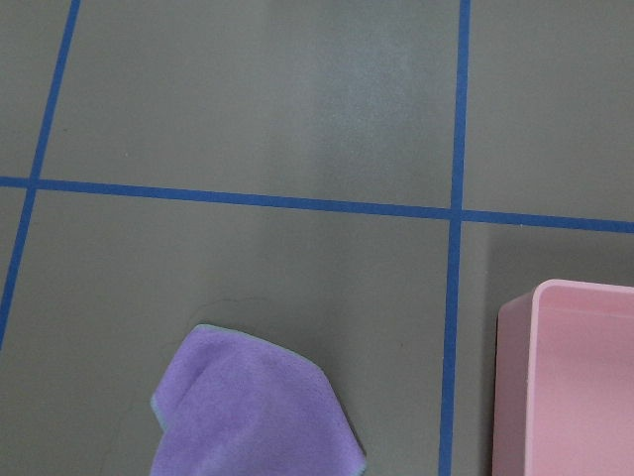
At what distance from the camera does the spot at pixel 136,39 appear? Answer: 46.2 centimetres.
Ranking the spot at pixel 200,304 and the purple cloth seen at 253,416 by distance from the camera, which comes out farther? Answer: The spot at pixel 200,304.
How much distance separates the camera from the pink tray seen at 571,383? Answer: 36.9 centimetres.
Compare the depth of the spot at pixel 553,15 and the spot at pixel 443,441; which is closer to the camera? Answer: The spot at pixel 443,441.
